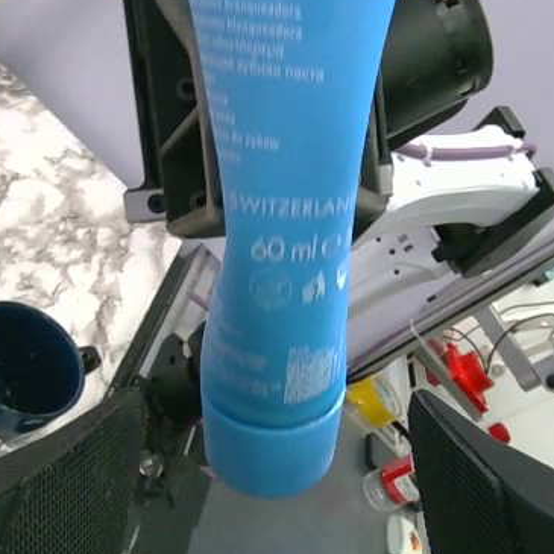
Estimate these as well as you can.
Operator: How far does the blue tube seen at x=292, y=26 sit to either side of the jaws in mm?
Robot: Right: 6mm.
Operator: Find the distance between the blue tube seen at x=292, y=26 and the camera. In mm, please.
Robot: 67mm.
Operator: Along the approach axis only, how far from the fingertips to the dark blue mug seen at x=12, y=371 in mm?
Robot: 184mm.
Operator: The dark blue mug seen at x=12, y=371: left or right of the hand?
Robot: Left.
